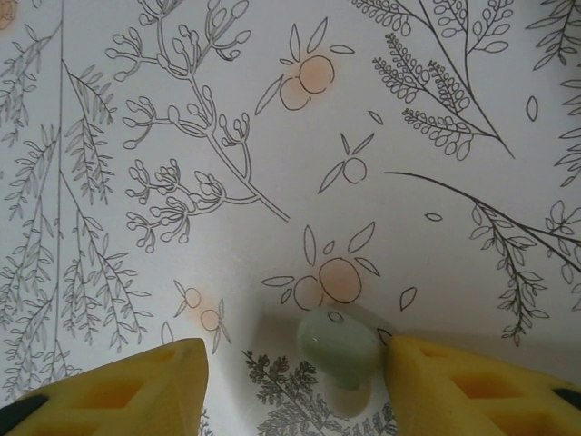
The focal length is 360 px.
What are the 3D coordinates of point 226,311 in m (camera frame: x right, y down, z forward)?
(-0.021, 0.029, 0.109)

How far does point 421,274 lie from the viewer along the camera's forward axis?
0.300 feet

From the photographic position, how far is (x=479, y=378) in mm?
71

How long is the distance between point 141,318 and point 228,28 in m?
0.098

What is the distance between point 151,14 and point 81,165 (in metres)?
0.058

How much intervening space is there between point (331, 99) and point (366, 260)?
4.5 cm

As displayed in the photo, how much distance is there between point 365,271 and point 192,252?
54 millimetres

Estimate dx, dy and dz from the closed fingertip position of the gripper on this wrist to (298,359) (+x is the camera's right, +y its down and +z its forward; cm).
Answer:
(0.0, 0.5, 0.9)

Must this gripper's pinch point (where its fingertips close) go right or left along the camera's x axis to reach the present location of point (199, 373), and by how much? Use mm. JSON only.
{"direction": "left", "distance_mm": 24}

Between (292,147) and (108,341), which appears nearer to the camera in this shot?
(292,147)

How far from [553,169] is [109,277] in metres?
0.135

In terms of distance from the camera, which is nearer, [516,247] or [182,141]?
[516,247]

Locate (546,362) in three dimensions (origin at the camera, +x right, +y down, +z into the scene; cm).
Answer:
(6.0, 3.4, 8.3)

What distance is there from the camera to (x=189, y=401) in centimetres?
7.9

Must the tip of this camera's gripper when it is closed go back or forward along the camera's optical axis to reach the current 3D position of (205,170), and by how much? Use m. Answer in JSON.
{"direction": "forward", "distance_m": 0.017}

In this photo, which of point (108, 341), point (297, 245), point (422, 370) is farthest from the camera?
point (108, 341)

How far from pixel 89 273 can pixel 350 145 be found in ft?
0.332

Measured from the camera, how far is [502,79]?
85 mm

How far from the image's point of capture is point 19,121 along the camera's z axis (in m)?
0.135

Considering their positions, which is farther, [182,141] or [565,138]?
[182,141]

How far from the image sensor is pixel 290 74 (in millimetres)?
102

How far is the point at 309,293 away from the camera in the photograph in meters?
0.101

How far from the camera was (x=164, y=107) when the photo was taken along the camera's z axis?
0.115 m

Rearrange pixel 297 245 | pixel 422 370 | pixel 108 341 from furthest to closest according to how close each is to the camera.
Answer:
pixel 108 341 > pixel 297 245 > pixel 422 370

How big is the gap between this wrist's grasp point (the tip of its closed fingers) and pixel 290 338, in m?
0.010

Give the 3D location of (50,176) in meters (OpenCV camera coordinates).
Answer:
(-0.091, -0.015, 0.131)

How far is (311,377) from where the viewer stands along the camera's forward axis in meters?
0.101
